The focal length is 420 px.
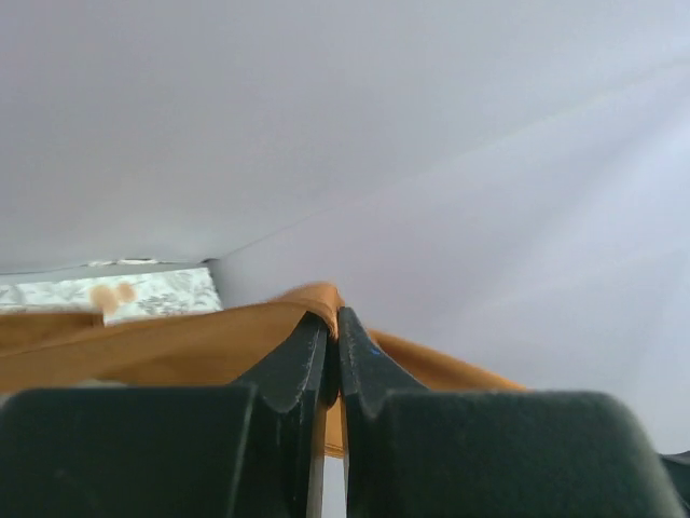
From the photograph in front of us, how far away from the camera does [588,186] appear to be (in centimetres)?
65.0

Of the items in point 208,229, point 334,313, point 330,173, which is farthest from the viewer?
point 208,229

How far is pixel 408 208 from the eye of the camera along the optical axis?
72.0 centimetres

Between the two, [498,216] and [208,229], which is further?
[498,216]

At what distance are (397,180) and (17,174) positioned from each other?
1.789 ft

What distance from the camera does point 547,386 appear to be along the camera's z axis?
0.669 m

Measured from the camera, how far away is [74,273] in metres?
0.483

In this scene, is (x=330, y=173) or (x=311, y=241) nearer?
(x=330, y=173)

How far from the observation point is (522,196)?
674 mm

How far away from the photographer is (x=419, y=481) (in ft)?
0.096

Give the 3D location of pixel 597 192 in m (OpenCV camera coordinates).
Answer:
(0.403, -0.109, 0.646)

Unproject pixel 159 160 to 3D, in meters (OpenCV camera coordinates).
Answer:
(-0.141, -0.082, 0.335)

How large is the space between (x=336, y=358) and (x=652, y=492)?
0.069 m

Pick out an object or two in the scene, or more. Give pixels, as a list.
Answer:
- cloth (162, 345)

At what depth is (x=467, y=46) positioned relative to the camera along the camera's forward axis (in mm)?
356

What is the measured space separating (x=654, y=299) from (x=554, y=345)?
158 mm

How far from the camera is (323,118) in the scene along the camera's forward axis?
38.1 cm

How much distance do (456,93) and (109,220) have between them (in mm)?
380
